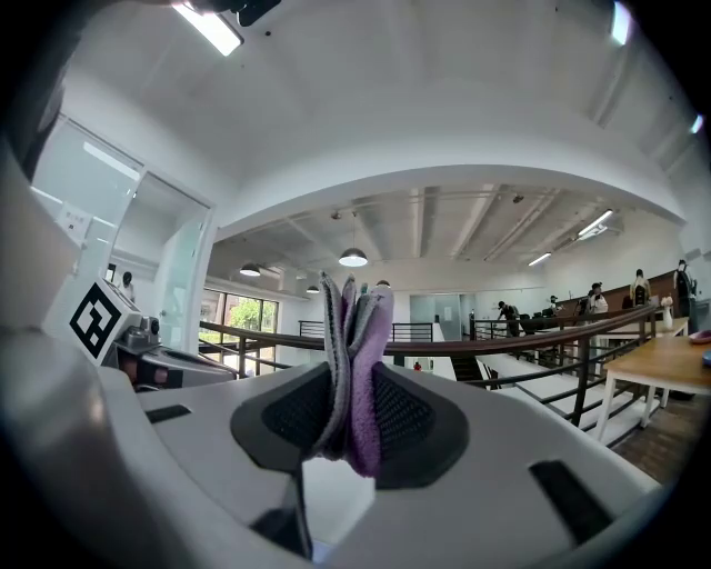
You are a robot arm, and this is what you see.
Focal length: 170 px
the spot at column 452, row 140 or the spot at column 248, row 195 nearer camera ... The spot at column 452, row 140
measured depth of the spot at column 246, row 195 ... 5.9 feet
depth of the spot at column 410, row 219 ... 13.9 feet
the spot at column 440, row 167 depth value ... 3.4 feet
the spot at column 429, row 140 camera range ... 3.6 feet
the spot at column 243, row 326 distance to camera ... 18.5 feet
